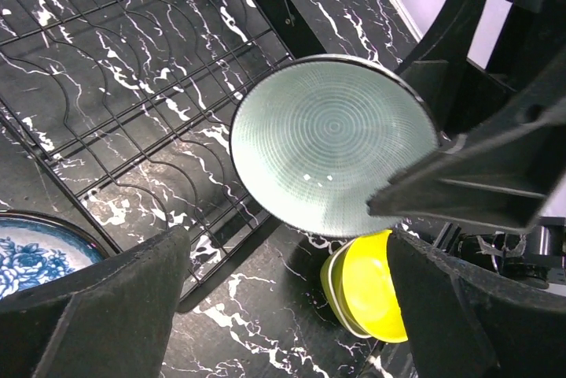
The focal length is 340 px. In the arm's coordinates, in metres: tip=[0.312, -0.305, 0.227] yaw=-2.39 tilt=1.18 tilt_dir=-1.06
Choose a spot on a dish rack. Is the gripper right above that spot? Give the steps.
Dish rack: at (112, 80)
Where the gripper would land: (179, 254)
Offset right in the picture ~ -0.076 m
Offset up in the picture ~ 0.160 m
Picture right, in the arm's axes = (cos(yaw), sin(yaw)) = (cos(-2.39), sin(-2.39)) = (-0.731, -0.683)
Picture up, in the arm's axes = (-sin(yaw), cos(yaw)) = (0.683, -0.731)
Move = offset right * picture right + offset up * picture up = -0.076 * (-0.731, -0.683) + 0.160 * (0.683, -0.731) = (0.165, -0.065) m
Target = tip + move = (0.312, -0.305) + (0.165, -0.065) = (0.477, -0.370) m
Length of the move = sqrt(0.165**2 + (-0.065)**2) = 0.177 m
Lined up (within 0.02 m)? 0.177 >= 0.02, so no
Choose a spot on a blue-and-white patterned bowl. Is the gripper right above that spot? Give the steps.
Blue-and-white patterned bowl: at (27, 248)
Where the gripper would land: (179, 254)
Offset right in the picture ~ -0.110 m
Offset up in the picture ~ -0.002 m
Picture right, in the arm's axes = (cos(yaw), sin(yaw)) = (cos(-2.39), sin(-2.39)) = (-0.731, -0.683)
Picture up, in the arm's axes = (-sin(yaw), cos(yaw)) = (0.683, -0.731)
Move = offset right * picture right + offset up * picture up = -0.110 * (-0.731, -0.683) + (-0.002) * (0.683, -0.731) = (0.079, 0.077) m
Target = tip + move = (0.312, -0.305) + (0.079, 0.077) = (0.391, -0.228) m
Length of the move = sqrt(0.079**2 + 0.077**2) = 0.110 m
Lined up (within 0.02 m)? 0.110 >= 0.02, so no
